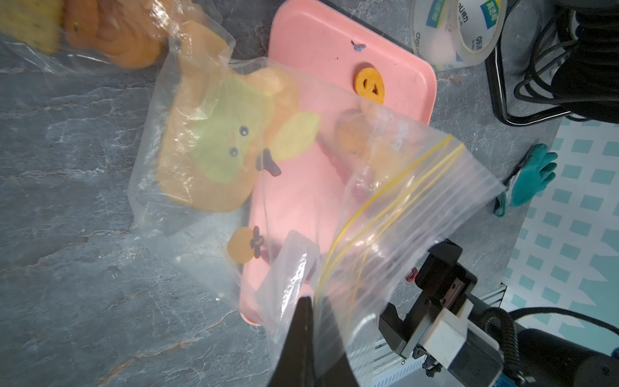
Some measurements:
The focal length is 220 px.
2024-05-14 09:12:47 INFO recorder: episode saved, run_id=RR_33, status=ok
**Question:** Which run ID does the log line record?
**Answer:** RR_33

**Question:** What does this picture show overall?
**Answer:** A clear zip bag with colourful pieces inside lies partly over a pink tray on a grey surface, with a roll of tape, a glove and robotic hardware nearby.

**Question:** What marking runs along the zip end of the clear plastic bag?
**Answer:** Yellow lines run along it.

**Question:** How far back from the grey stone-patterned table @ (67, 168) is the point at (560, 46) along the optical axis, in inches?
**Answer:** around 9.3in

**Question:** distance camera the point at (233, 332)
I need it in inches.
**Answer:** around 9.6in

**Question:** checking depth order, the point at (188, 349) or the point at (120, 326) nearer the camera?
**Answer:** the point at (120, 326)

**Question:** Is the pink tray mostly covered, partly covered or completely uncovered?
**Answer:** Partly covered

